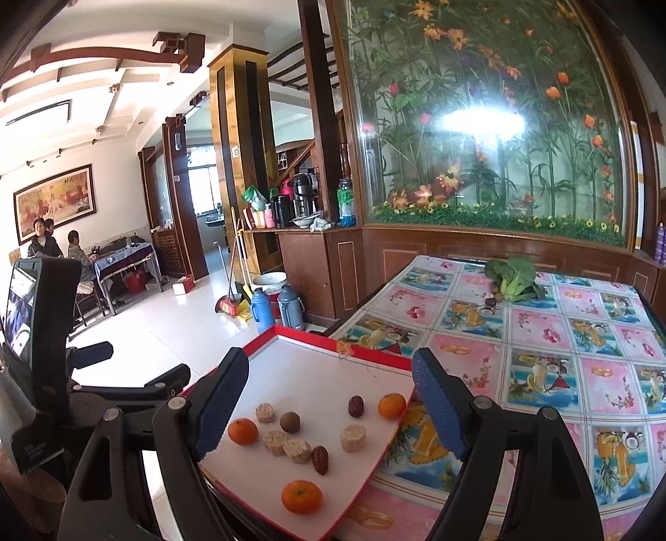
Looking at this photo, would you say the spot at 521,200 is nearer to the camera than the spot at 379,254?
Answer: yep
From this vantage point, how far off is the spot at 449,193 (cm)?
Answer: 122.9 centimeters
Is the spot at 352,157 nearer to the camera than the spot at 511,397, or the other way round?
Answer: the spot at 511,397
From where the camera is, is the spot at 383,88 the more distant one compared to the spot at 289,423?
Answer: yep
